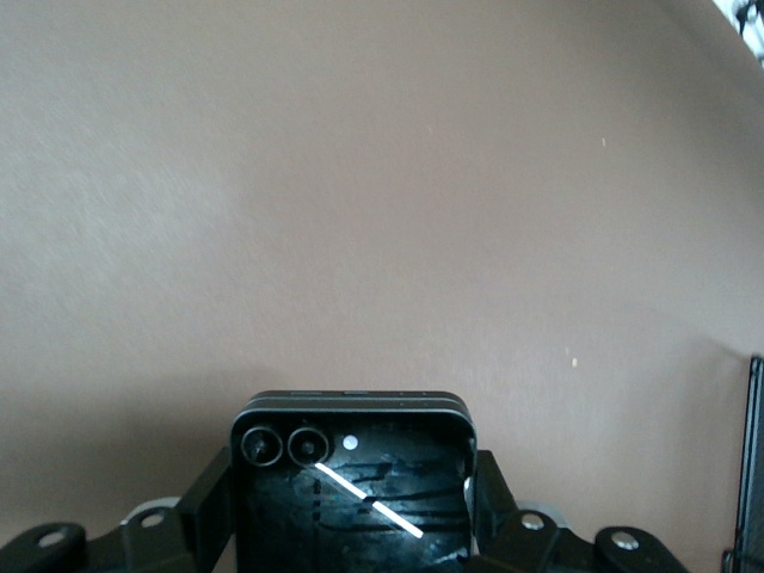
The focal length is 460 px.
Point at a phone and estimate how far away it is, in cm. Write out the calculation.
Pixel: (353, 480)
Edges: (233, 482), (470, 482)
Size in pixels = 470 - 233 = 237 px
Actual size ≈ 6.8 cm
Distance from the camera = focal length * actual size / size in pixels = 460 * 6.8 / 237 = 13.2 cm
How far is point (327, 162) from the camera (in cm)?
19.4
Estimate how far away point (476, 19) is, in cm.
23.4
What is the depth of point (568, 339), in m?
0.250
